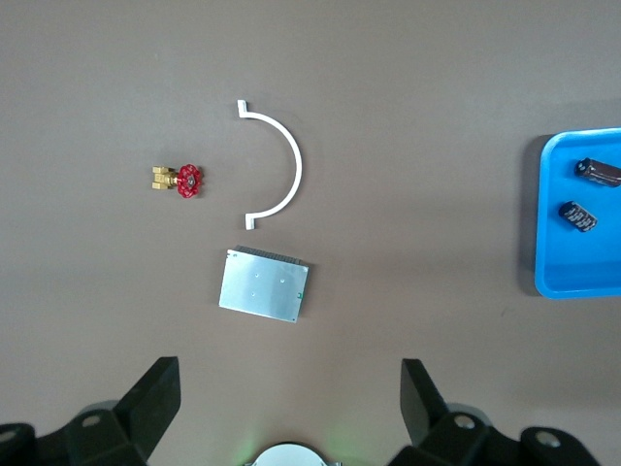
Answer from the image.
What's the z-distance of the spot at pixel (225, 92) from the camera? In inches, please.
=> About 22.8 inches from the camera.
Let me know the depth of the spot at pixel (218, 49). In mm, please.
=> Depth: 567 millimetres.
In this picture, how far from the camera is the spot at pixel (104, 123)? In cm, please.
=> The spot at pixel (104, 123) sits about 59.5 centimetres away.
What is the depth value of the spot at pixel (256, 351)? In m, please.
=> About 0.671 metres.
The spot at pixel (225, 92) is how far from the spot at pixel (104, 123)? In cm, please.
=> Just about 20.2 centimetres.
